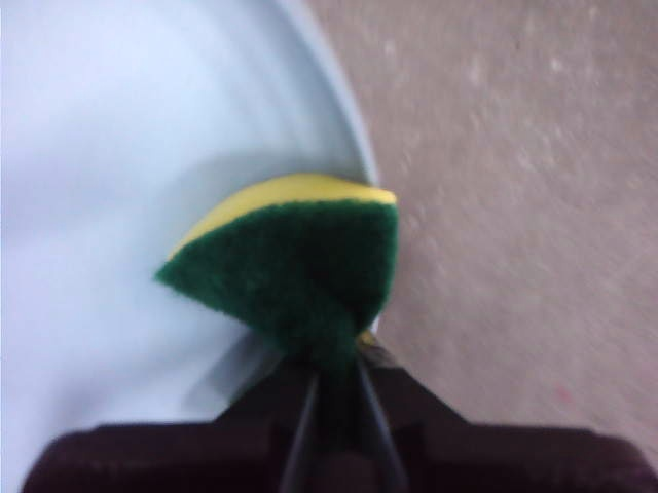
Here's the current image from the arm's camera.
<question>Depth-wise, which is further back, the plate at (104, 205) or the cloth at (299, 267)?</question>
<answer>Looks like the plate.</answer>
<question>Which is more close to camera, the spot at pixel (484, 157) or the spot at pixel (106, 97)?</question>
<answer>It looks like the spot at pixel (106, 97) is nearer.</answer>
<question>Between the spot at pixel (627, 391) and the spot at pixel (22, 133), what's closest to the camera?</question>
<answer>Closer: the spot at pixel (22, 133)</answer>
